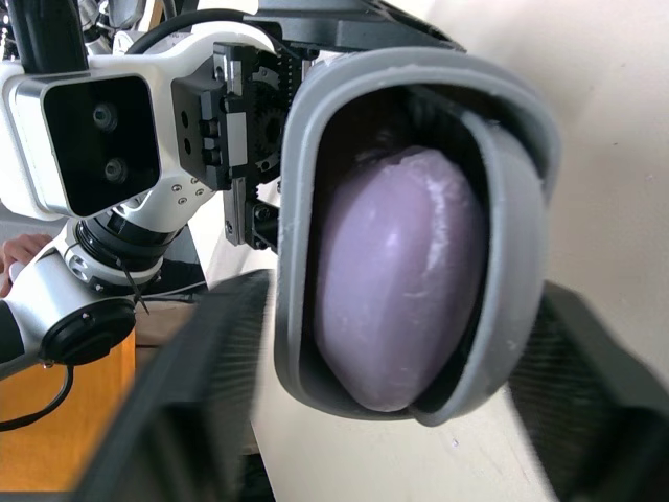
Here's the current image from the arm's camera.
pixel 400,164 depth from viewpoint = 63 millimetres.
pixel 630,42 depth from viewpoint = 126 millimetres.
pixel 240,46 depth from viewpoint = 143 millimetres.
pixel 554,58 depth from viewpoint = 145 millimetres.
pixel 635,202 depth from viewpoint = 121 millimetres.
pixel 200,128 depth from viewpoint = 150 millimetres.
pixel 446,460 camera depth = 164 millimetres.
